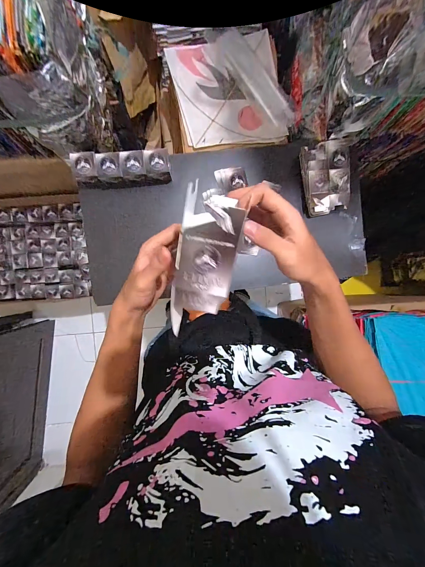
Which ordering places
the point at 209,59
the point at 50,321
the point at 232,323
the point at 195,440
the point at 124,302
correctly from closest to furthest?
the point at 195,440 < the point at 124,302 < the point at 232,323 < the point at 209,59 < the point at 50,321

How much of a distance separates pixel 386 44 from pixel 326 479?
730 mm

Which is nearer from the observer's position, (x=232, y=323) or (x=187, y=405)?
(x=187, y=405)

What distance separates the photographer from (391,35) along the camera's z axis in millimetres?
478

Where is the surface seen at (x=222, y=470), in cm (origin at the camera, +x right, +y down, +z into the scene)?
(0.8, 14.5, 19.5)

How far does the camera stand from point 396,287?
1.39 metres

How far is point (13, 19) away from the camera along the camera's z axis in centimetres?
38.9

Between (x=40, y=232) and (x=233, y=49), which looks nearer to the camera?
(x=233, y=49)

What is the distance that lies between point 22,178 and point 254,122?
0.83m

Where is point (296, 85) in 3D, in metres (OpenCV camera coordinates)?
(0.276, -0.648, 0.824)

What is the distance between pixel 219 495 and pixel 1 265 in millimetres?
1249

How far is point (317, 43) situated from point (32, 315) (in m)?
1.66

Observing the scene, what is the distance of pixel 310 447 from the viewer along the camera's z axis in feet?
0.66

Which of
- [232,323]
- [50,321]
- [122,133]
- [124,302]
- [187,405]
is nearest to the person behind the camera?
[187,405]

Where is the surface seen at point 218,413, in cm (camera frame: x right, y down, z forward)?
(0.6, 13.3, 25.8)

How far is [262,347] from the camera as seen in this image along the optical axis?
396 mm

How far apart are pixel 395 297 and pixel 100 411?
158.6cm

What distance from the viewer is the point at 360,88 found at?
1.924 ft

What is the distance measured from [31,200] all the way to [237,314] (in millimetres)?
952

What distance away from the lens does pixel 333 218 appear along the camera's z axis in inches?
29.72

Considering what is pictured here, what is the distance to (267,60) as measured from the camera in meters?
0.84

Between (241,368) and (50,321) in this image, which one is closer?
(241,368)

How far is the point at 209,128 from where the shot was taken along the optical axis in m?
0.82
